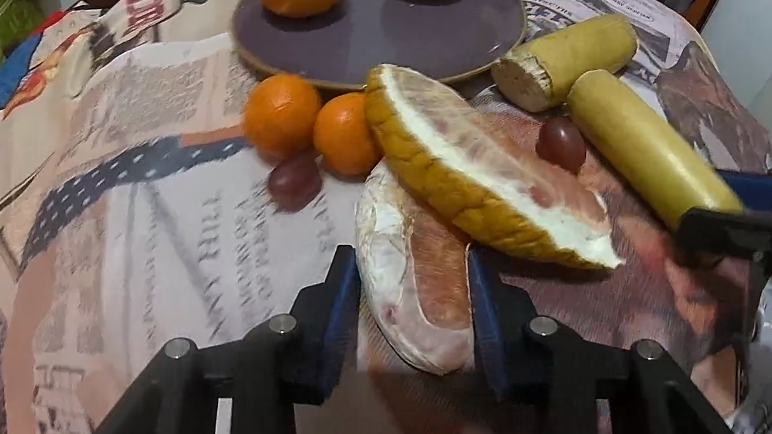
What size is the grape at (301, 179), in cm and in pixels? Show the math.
Physical size ≈ 2.2 cm
Endpoints: (270, 195), (319, 171)
Apparent size = √((319 − 270)² + (195 − 171)²) = 55 px
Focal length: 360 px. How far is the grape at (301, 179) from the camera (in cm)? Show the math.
Distance from the camera = focal length × physical size / apparent size = 360 × 2.2 / 55 = 14.4 cm
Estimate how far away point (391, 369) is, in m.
0.103
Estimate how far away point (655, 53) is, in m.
0.257
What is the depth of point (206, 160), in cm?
14.9
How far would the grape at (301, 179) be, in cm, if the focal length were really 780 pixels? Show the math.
Distance from the camera = focal length × physical size / apparent size = 780 × 2.2 / 55 = 31.2 cm
